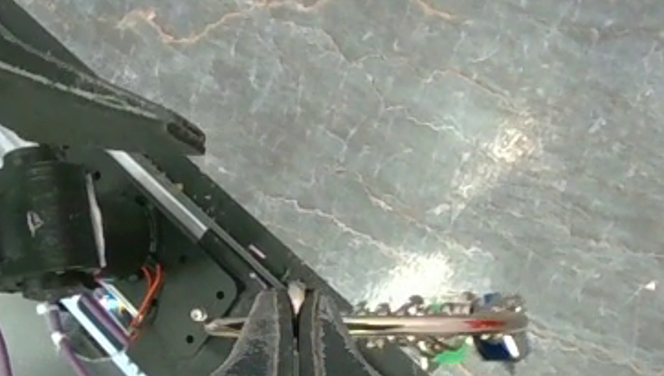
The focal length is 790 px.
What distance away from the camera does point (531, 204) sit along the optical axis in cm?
46.9

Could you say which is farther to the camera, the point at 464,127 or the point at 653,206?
the point at 464,127

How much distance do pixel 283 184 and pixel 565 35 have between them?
203mm

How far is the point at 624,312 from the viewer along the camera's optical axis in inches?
17.48

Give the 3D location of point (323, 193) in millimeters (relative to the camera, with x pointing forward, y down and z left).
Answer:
(525, 4, 6)

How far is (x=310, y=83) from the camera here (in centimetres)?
53.6

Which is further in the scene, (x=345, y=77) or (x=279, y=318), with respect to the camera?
(x=345, y=77)

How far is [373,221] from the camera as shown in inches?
20.08

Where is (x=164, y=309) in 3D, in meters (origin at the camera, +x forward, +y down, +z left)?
(0.563, 0.087, 0.121)

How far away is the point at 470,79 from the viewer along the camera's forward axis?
49.0 centimetres

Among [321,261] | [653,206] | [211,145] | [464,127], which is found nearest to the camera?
[653,206]

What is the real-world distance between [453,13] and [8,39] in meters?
0.364

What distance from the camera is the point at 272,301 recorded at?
139 millimetres

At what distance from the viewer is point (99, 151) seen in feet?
1.934

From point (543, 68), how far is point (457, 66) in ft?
0.172

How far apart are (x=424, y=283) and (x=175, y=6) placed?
27.7 cm

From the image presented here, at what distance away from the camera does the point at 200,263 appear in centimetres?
55.1

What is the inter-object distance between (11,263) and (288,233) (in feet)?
0.586

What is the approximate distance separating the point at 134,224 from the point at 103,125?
373mm

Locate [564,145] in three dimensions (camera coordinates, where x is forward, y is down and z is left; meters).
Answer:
(0.465, -0.024, -0.134)

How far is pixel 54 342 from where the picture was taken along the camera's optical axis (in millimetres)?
604

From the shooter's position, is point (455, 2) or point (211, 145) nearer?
point (455, 2)

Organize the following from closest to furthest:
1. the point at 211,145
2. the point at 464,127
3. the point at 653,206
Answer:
the point at 653,206 → the point at 464,127 → the point at 211,145
